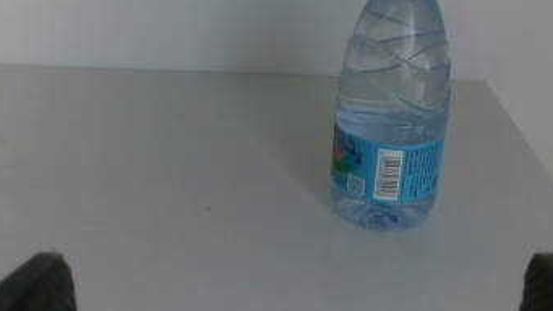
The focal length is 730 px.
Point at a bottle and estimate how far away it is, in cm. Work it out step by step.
Position in the image: (394, 80)
Endpoints: (339, 81), (449, 91)
Size in pixels = √((449 − 339)² + (91 − 81)²) = 110 px
True size ≈ 6.2 cm
Depth = focal length × true size / size in pixels = 730 × 6.2 / 110 = 41.1 cm
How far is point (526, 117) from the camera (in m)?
0.68
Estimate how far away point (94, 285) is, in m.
0.39
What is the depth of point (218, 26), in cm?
64.1
